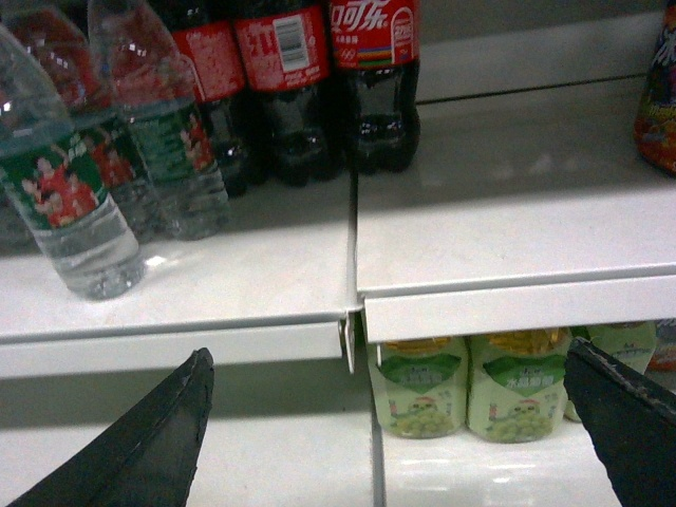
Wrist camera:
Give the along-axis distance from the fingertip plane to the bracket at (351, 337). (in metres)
0.166 m

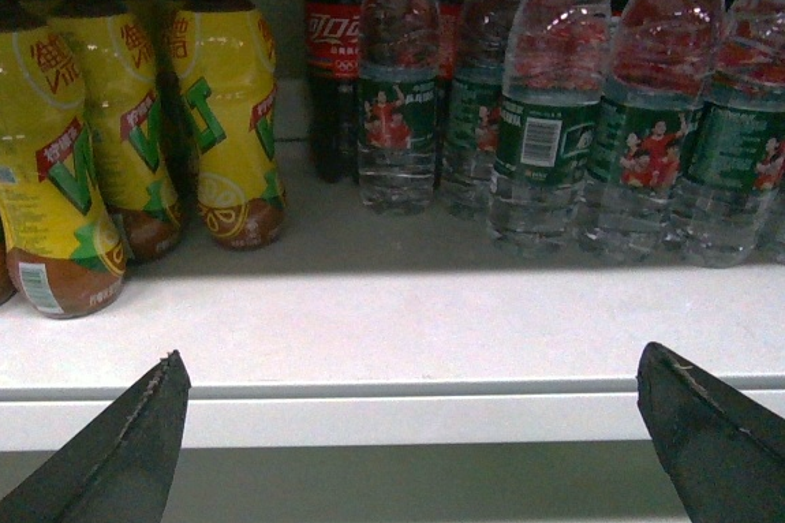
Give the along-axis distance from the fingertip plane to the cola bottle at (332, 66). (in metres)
0.409 m

